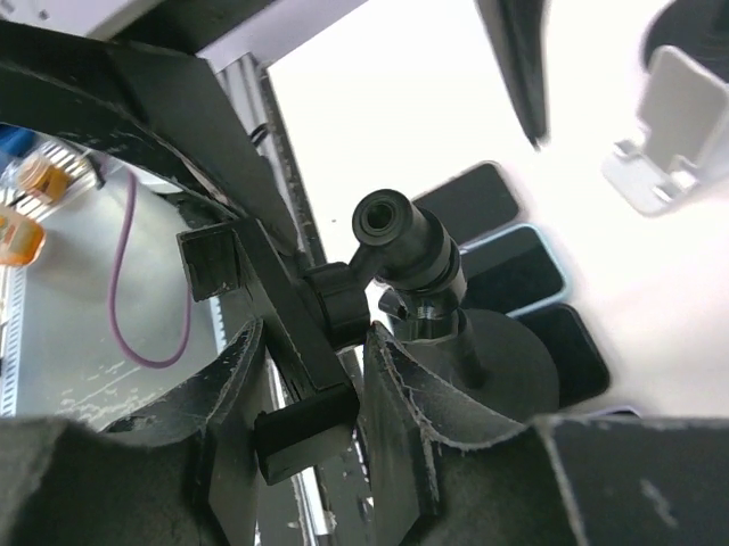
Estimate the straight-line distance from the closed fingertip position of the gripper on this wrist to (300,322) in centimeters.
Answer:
2.3

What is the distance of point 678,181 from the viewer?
389 millimetres

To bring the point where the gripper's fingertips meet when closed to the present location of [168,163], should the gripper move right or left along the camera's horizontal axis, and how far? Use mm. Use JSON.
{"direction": "left", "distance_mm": 41}

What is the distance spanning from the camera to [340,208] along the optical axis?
0.533 metres

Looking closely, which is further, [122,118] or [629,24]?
[629,24]

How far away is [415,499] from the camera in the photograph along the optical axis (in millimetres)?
56

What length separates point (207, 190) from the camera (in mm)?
148

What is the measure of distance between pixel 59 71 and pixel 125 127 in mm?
21

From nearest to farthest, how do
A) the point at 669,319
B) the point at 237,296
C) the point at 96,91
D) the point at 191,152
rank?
the point at 96,91 < the point at 191,152 < the point at 669,319 < the point at 237,296

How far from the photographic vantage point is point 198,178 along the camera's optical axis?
0.470 ft

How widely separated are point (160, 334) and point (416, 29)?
47.4cm

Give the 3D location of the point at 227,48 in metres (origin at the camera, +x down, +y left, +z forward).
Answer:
(-0.330, 0.202, 0.704)

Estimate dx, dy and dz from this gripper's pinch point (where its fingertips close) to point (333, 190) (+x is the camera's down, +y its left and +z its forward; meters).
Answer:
(-0.109, 0.021, 0.398)

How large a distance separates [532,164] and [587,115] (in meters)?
0.064

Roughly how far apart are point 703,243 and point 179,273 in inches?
20.50

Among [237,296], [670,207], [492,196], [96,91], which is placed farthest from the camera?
[237,296]

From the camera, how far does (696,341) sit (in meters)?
0.362

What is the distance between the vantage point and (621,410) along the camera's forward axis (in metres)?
0.360

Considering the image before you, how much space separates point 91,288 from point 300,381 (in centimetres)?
64.1

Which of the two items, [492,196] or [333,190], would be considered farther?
[333,190]

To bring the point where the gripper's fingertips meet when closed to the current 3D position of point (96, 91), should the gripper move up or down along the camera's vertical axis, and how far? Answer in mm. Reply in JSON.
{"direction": "up", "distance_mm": 60}

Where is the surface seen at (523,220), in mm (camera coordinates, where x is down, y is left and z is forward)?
(-46, -138, 445)

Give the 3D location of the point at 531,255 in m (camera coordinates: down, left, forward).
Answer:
(-0.015, -0.137, 0.422)

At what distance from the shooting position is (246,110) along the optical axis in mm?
661

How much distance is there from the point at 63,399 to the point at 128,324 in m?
0.127

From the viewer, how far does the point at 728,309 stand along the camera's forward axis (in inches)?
14.28
